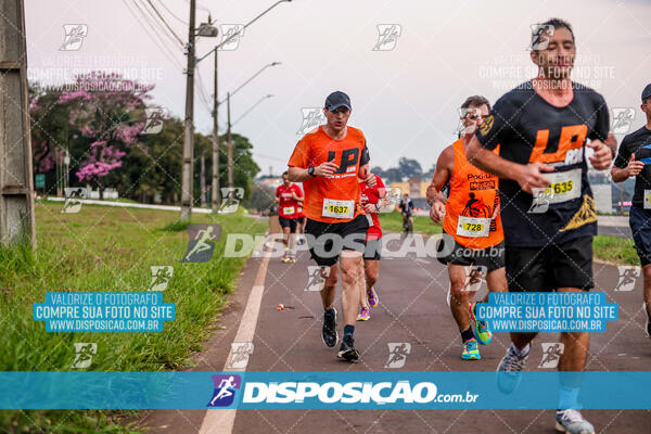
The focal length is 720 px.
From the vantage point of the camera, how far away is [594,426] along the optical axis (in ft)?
13.9

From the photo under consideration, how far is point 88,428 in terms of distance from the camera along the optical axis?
154 inches

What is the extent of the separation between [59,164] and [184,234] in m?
35.2

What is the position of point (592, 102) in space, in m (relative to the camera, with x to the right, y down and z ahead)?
(1.64, -0.70, 4.43)

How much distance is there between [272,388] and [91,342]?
1.33 meters

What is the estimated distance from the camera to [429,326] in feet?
25.7

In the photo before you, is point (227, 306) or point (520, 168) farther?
point (227, 306)

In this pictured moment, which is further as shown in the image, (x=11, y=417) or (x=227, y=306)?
(x=227, y=306)

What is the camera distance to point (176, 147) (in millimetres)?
69000

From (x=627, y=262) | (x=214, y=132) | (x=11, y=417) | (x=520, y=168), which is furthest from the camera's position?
(x=214, y=132)

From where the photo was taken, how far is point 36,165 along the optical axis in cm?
5069

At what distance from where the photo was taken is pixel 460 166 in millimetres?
6500

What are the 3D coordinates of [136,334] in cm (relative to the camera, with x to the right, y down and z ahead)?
(-149, 93, 569)

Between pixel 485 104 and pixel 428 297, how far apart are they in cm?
429

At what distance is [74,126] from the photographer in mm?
44031

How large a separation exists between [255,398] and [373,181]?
8.61 ft

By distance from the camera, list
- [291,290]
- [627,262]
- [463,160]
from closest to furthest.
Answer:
[463,160], [291,290], [627,262]

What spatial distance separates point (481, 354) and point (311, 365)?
1.55 metres

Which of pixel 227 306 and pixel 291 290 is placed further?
pixel 291 290

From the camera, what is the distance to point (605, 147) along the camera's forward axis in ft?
14.2

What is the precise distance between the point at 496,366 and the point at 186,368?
2526mm

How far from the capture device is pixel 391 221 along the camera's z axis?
48875mm

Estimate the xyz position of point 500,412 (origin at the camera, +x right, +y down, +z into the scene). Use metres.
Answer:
(1.11, 1.24, 4.59)
